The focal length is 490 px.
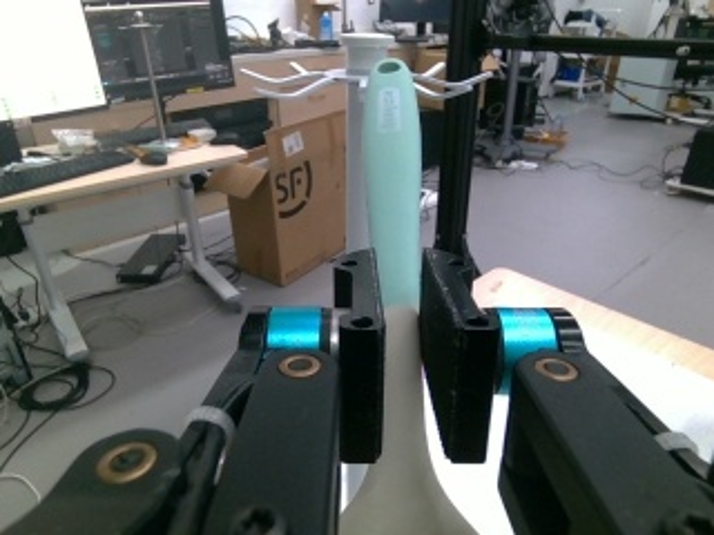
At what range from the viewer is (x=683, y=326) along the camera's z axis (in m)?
1.83

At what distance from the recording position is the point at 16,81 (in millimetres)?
1410

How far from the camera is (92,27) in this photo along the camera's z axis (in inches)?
61.73

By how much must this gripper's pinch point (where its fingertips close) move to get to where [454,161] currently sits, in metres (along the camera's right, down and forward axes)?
(0.314, -0.360, 1.505)

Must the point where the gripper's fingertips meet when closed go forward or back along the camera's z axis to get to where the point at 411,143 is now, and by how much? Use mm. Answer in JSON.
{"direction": "forward", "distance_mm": 19}

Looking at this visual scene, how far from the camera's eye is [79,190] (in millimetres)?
1379

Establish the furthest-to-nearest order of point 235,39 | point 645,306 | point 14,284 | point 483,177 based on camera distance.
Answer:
point 483,177 → point 235,39 → point 14,284 → point 645,306

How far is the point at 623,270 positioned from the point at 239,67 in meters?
2.19

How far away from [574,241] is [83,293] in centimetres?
233.9

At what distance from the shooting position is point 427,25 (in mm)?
3646

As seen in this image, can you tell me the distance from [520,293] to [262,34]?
282.8 centimetres

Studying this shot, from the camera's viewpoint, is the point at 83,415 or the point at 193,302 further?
the point at 193,302

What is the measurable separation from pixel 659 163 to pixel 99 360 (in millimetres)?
3826

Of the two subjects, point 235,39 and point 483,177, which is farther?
point 483,177

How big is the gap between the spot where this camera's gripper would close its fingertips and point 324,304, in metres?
1.88

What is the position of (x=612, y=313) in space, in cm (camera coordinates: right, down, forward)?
(43.0, 7.7, 81.5)

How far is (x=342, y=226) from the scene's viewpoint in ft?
7.62

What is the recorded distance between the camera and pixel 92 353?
171.0 cm

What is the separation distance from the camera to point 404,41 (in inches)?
134.66

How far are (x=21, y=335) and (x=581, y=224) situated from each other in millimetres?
2683

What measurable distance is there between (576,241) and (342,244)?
119.6 cm

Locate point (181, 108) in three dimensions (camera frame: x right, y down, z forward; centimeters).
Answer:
(-85.6, -77.9, 235.3)

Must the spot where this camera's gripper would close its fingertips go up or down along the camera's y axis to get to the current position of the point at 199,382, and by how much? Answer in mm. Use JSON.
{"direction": "down", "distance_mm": 368}

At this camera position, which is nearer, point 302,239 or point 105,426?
point 105,426

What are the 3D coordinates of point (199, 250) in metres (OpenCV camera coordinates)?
(-0.704, -0.074, 2.159)

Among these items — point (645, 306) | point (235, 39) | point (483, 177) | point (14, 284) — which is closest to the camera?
point (645, 306)

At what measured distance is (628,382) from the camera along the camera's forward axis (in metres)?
0.64
